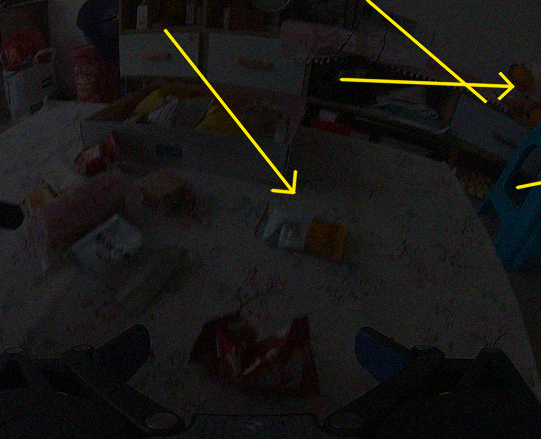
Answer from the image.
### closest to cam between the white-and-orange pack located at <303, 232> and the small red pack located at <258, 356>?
small red pack

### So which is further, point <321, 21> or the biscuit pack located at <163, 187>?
point <321, 21>

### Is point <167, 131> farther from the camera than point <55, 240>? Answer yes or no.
Yes.

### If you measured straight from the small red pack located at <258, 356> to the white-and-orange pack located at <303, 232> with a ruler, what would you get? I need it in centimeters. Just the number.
12.7

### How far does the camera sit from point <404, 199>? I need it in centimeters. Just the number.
34.6

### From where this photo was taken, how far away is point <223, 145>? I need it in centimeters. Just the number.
30.5

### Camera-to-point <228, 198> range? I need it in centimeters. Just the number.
29.5

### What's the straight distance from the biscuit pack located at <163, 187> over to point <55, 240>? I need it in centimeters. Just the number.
10.1

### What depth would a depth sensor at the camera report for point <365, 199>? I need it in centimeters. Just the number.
32.9

